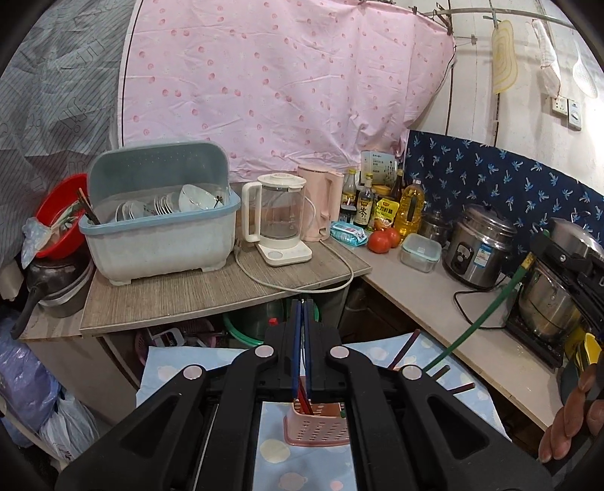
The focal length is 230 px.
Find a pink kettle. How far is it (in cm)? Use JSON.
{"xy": [324, 181], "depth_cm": 70.2}
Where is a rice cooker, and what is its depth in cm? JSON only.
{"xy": [479, 251], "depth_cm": 61.2}
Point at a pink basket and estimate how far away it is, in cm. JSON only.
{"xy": [325, 428], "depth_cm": 23.4}
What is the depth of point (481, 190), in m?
0.79
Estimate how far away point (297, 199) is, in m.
0.63
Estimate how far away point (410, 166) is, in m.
1.13
